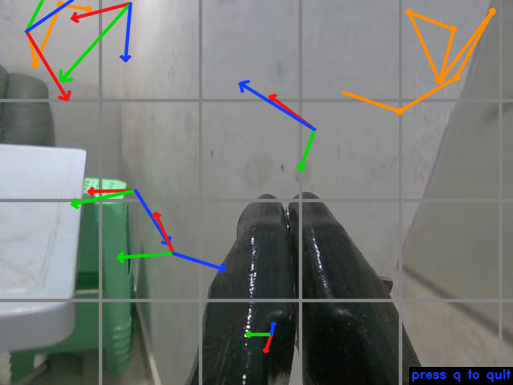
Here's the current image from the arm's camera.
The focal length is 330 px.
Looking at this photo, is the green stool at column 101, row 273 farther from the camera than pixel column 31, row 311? yes
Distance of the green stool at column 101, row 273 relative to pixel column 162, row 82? approximately 22.5 inches
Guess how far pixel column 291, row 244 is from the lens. approximately 3.0 inches
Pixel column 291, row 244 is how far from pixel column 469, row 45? approximately 8.2 inches
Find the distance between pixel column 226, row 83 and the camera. approximately 20.8 inches
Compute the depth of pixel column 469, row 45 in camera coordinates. approximately 8.1 inches
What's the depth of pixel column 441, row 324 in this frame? approximately 8.6 inches
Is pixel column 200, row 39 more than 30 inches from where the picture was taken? no
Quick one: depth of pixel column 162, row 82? approximately 35.9 inches
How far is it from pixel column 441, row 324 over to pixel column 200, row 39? approximately 24.7 inches
